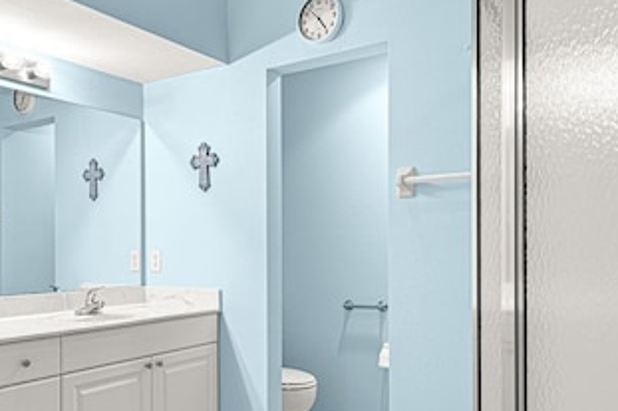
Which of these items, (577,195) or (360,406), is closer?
(577,195)

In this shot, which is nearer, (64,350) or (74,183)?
(64,350)

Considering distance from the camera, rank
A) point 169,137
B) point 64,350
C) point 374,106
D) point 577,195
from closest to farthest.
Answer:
point 577,195 → point 64,350 → point 169,137 → point 374,106

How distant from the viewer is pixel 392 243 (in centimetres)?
249

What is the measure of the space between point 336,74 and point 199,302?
173 centimetres

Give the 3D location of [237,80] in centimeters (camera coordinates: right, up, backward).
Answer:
(-35, 60, -298)

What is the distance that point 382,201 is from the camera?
145 inches

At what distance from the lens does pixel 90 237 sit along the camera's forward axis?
9.94ft

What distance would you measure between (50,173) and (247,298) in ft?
3.69

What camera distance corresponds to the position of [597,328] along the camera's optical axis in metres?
1.15

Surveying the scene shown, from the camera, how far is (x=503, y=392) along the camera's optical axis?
146 cm

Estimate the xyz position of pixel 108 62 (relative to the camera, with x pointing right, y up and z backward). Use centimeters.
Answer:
(-98, 69, -294)

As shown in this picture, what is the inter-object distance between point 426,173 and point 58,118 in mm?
1754

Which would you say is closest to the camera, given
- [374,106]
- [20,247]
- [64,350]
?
[64,350]

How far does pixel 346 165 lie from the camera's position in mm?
3828

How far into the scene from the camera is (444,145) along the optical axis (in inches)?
94.5

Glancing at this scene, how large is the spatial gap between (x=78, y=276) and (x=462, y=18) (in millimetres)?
2105

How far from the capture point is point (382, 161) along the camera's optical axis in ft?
12.1

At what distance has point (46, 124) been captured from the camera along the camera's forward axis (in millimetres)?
2829

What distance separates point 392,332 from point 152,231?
1.43 m

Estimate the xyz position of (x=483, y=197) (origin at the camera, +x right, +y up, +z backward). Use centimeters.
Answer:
(47, 2, -166)

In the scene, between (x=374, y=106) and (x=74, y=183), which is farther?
(x=374, y=106)

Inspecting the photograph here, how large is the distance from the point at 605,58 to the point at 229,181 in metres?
2.02
